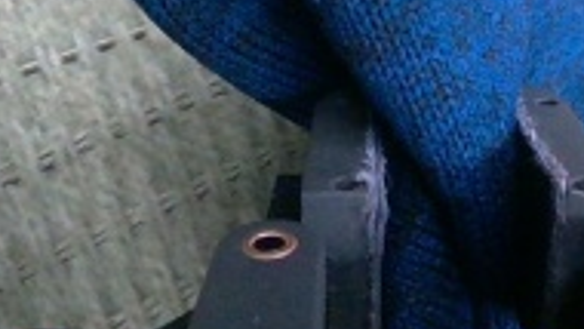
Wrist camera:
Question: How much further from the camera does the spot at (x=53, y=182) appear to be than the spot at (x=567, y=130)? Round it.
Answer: By about 12 cm.

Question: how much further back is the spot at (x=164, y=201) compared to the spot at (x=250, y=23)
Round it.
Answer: Close to 11 cm.

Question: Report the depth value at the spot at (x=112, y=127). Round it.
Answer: Looks like 21 cm.

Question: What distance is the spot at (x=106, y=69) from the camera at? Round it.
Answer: That's 21 cm.

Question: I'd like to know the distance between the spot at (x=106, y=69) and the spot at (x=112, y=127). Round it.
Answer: Somewhere around 2 cm.

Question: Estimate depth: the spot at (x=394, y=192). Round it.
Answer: I'd say 9 cm.

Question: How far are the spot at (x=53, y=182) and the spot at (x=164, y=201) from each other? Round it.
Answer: Straight line: 3 cm.

